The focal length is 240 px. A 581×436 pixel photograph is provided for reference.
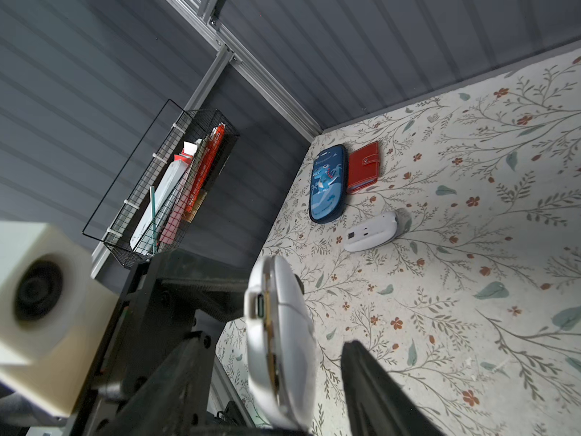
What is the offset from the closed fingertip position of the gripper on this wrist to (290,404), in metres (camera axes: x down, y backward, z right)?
(0.009, 0.013, 0.006)

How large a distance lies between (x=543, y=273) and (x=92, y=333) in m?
0.416

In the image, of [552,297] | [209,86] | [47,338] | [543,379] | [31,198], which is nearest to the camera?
[47,338]

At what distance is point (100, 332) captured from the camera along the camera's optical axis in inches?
4.84

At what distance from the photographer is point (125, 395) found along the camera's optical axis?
104 millimetres

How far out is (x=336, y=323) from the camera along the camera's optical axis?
446 millimetres

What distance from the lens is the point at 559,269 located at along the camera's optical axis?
0.284 metres

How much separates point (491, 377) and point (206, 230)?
0.633 meters

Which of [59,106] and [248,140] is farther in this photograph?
[248,140]

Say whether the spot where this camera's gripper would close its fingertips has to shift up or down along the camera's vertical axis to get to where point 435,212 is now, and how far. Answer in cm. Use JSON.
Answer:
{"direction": "up", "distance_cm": 5.8}

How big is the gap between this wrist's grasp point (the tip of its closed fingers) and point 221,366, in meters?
0.628

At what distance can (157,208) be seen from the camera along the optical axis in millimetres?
478

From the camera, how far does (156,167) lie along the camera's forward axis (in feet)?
1.953

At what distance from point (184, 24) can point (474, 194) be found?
76.3 cm

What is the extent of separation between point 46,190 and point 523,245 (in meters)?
0.838

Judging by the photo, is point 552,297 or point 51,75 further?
point 51,75

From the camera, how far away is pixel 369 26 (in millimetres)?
497

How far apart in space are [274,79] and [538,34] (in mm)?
579

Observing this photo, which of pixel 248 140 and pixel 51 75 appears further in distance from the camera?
pixel 248 140

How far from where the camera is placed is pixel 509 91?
41.9cm

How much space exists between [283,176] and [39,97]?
63.3 cm

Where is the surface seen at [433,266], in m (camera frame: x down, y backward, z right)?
(0.066, -0.375, 0.208)

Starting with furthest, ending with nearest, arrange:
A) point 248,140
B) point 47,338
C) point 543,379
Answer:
point 248,140 > point 543,379 > point 47,338

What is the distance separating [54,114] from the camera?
0.495m

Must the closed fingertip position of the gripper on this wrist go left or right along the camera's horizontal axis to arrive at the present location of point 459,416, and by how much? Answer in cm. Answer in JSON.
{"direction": "right", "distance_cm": 19.0}

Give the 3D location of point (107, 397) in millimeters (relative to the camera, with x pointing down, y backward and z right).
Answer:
(74, -103, -81)

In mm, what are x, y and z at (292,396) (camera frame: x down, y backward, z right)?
(56, -83, 0)
